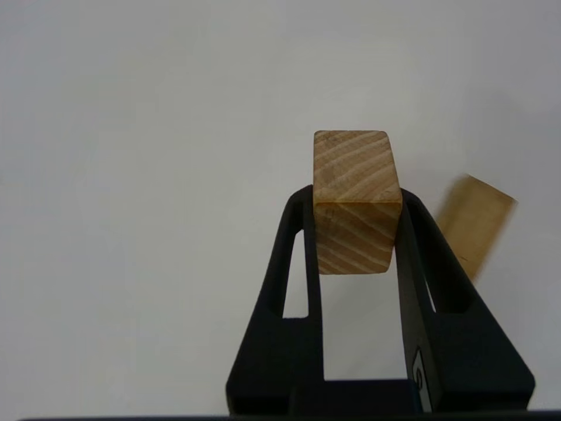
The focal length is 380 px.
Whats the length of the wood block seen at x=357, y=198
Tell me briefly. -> About 1.8 inches.
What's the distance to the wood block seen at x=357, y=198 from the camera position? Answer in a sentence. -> That's 4.1 inches.
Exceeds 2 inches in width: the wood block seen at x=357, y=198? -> no
